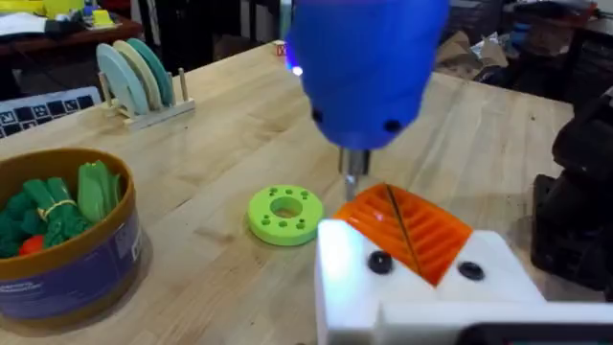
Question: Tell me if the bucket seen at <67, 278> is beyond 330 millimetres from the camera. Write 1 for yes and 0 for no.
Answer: 0

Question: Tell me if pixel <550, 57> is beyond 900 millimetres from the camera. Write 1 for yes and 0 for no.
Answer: 1

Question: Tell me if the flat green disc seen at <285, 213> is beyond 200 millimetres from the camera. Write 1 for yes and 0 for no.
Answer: 1

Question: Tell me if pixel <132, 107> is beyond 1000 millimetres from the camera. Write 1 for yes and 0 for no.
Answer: 0

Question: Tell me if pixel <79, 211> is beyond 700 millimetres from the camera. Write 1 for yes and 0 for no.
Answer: 0

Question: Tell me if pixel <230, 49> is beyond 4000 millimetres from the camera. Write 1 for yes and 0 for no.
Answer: 0

